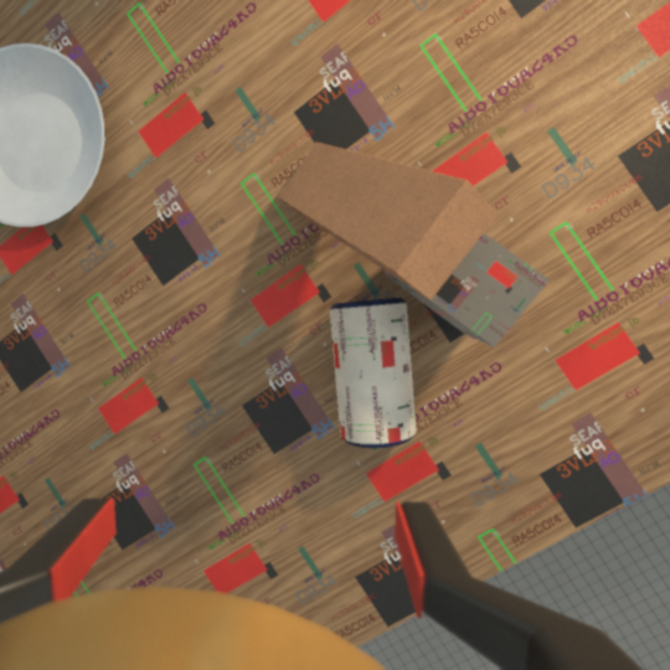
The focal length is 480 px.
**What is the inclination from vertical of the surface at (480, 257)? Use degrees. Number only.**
90

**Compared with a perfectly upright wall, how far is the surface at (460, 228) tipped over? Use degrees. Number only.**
53

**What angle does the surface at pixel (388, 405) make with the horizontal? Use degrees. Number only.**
22

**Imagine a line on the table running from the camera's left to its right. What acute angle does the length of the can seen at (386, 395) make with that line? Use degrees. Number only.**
85

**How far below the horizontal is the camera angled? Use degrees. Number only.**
82

